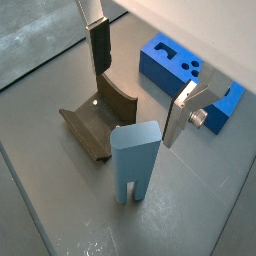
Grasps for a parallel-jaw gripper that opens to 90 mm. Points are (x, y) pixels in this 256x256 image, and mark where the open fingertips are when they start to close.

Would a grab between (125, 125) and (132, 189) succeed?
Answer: Yes

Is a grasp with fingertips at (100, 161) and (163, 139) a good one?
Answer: Yes

